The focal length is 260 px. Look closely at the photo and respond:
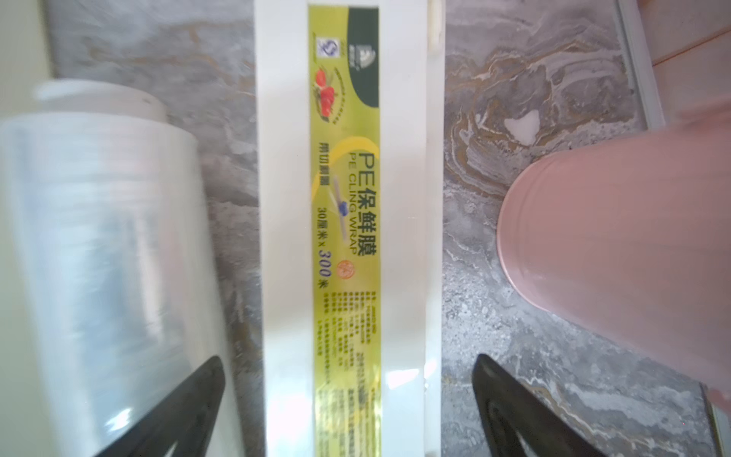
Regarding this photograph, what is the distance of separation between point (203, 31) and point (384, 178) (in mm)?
125

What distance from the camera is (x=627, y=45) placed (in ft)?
0.52

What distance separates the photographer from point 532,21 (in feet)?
0.52

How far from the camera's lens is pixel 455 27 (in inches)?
5.97

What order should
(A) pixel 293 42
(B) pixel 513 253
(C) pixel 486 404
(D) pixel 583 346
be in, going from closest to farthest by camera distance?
(C) pixel 486 404 < (A) pixel 293 42 < (B) pixel 513 253 < (D) pixel 583 346

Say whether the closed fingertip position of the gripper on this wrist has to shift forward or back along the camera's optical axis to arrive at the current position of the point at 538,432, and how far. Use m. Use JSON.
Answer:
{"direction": "back", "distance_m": 0.031}

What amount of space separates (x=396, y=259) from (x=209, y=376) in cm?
8.4

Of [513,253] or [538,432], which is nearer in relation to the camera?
[538,432]

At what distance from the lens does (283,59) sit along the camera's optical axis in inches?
4.52

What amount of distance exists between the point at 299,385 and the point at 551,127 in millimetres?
199

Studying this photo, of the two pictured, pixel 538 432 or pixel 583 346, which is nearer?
pixel 538 432

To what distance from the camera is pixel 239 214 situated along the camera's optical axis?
14.5cm

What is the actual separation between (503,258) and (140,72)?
8.93 inches

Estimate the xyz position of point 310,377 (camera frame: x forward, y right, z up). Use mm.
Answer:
(119, -19, -66)

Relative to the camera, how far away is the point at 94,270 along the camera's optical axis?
0.09 m

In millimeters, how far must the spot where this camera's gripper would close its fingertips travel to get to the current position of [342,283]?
35

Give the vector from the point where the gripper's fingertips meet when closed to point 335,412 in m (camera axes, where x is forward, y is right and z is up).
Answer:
(0.024, -0.008, -0.031)

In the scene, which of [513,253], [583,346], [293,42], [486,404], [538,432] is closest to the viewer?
[538,432]

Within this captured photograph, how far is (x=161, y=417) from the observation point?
6.8cm

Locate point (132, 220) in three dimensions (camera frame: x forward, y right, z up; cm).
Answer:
(9.9, -8.4, 0.2)

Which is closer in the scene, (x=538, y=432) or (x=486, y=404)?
(x=538, y=432)

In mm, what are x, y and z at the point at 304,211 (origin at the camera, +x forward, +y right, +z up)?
(118, -22, 6)

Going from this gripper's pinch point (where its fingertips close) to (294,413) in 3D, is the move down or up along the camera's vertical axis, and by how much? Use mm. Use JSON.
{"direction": "down", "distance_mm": 31}

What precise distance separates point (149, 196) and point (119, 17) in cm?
10.7

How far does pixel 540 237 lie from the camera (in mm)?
122

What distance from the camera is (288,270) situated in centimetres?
11.8

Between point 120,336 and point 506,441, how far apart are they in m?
0.14
